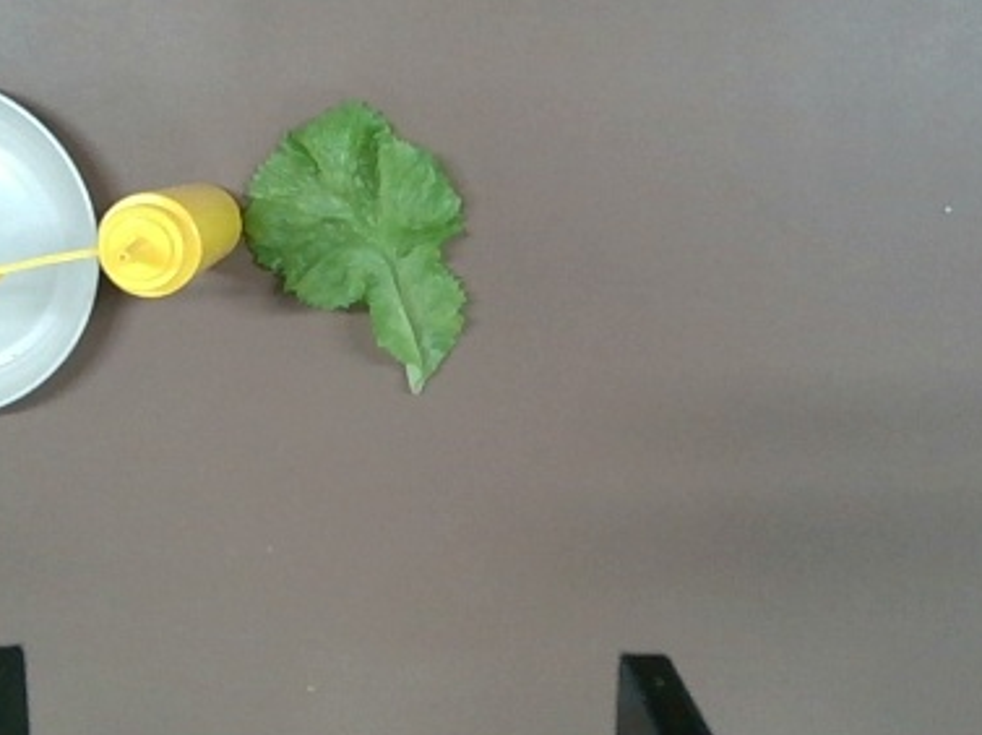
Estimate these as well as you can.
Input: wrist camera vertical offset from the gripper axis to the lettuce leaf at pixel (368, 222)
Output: Offset is 6.0 cm up.
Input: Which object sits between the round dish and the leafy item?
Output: The yellow squeeze bottle
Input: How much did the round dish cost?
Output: The photo can't show what the dish cost.
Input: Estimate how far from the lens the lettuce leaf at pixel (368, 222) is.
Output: Close to 58.4 cm.
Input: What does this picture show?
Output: A green leaf, a yellow squeeze bottle and part of a pale round dish sit on a plain brownish-grey surface, with dark gripper tips at the bottom edge.
